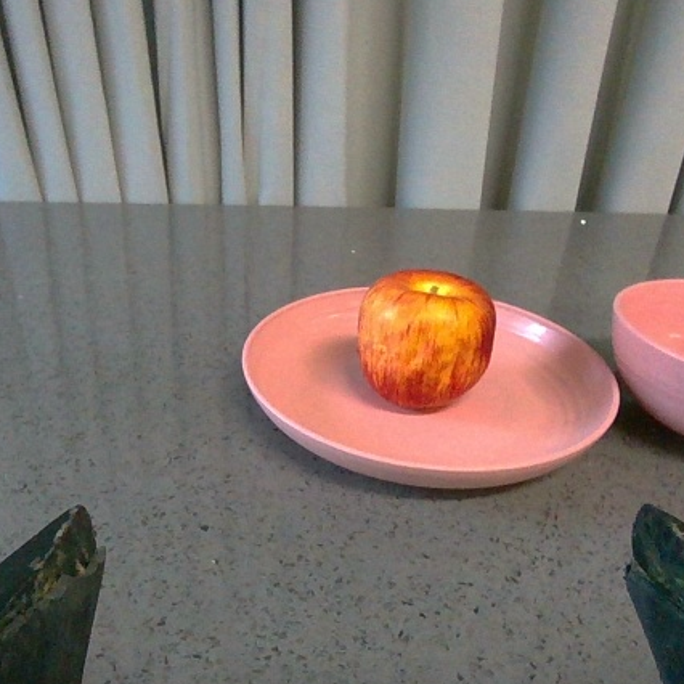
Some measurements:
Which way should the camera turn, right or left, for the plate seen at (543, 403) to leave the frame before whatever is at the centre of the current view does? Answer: Left
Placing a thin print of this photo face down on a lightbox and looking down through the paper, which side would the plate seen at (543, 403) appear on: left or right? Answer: Left
